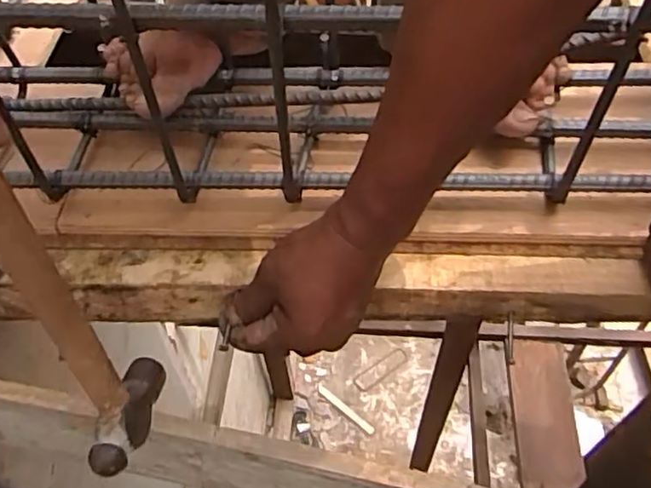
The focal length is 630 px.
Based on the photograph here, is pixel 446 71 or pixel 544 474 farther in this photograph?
pixel 544 474

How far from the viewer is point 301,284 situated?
405 mm

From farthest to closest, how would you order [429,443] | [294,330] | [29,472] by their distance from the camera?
[429,443] → [29,472] → [294,330]

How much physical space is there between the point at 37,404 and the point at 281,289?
19.2cm

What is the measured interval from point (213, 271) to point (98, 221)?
10.8 cm

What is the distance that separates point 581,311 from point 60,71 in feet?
1.59

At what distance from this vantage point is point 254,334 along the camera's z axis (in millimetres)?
430

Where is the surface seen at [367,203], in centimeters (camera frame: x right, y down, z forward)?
(2.5, -2.4, 37.1)

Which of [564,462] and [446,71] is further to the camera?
[564,462]

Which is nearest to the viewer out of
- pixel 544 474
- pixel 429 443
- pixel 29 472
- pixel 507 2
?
pixel 507 2

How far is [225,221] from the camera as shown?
504 millimetres

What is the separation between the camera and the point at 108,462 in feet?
1.16

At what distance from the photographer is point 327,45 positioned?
0.55 meters

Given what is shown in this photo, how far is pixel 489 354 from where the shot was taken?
157.3 cm

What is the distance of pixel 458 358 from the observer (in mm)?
1663

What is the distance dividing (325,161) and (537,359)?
4.048 ft

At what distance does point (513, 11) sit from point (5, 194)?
0.850 ft

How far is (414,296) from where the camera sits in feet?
1.57

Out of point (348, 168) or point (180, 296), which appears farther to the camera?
point (348, 168)

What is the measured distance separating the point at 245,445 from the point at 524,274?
0.785ft

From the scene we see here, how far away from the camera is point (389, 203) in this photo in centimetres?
36.4

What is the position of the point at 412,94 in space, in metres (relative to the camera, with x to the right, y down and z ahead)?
(0.044, -0.076, 0.320)

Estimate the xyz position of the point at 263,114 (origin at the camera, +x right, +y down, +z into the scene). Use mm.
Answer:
(-53, -111, 538)
